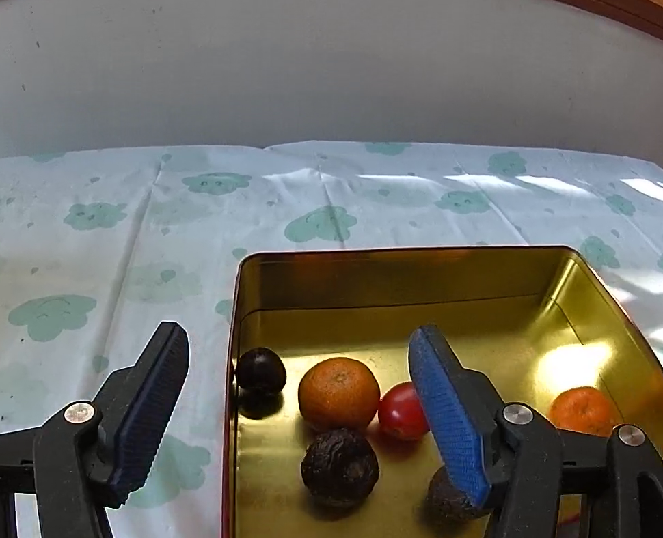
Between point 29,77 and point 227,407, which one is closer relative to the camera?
point 227,407

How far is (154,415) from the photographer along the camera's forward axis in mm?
86

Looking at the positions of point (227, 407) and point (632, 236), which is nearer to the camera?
point (227, 407)

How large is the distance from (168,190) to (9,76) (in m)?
0.40

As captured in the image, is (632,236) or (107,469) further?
(632,236)

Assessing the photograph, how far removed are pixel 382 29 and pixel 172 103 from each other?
1.038 ft

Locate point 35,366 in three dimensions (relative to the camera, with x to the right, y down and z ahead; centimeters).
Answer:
(-18.1, 6.7, 21.0)

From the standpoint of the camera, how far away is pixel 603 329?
0.24 meters

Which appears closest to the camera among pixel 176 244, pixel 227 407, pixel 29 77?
pixel 227 407

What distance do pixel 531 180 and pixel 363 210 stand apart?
232 mm

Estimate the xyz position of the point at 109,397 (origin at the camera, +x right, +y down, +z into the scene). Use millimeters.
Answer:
(-48, 30, 81)

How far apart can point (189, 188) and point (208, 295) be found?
14.9 centimetres

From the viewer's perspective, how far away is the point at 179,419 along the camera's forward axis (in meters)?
0.20

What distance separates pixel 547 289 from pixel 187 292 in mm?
266

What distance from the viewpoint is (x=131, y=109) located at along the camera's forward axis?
0.53 metres

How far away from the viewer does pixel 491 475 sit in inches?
2.68

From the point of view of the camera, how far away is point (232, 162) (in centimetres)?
42.7

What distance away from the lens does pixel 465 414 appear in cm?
8.2

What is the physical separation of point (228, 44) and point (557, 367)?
530 mm

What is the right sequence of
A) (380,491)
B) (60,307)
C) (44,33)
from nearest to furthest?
(380,491) < (60,307) < (44,33)

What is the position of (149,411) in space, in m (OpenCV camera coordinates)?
(-0.040, 0.033, 0.084)

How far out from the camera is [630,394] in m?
0.21

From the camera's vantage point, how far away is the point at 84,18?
1.406 feet
